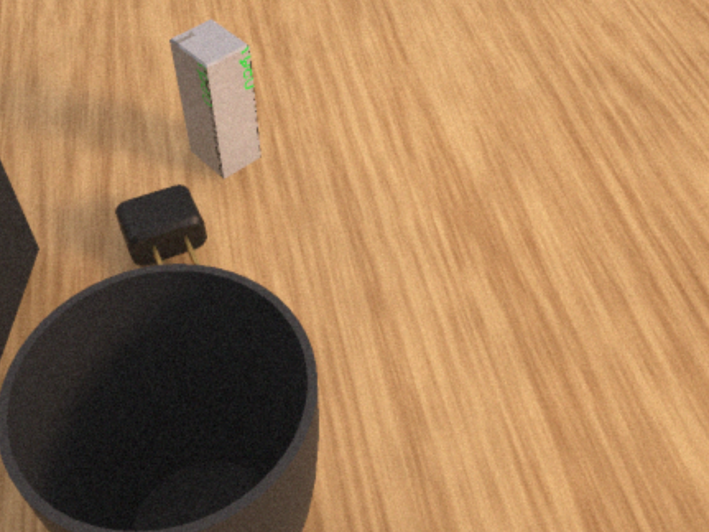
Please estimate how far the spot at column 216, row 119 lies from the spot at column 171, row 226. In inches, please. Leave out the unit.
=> 1.9
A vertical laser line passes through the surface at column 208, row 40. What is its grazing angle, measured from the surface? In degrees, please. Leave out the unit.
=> 90
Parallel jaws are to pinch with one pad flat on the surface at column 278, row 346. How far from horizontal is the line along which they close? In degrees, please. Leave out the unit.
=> 1
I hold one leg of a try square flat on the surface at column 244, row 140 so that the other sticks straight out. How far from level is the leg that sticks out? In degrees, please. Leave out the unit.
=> 0
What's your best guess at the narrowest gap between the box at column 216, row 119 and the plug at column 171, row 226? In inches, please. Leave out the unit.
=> 0.9
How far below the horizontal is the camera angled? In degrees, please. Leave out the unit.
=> 51
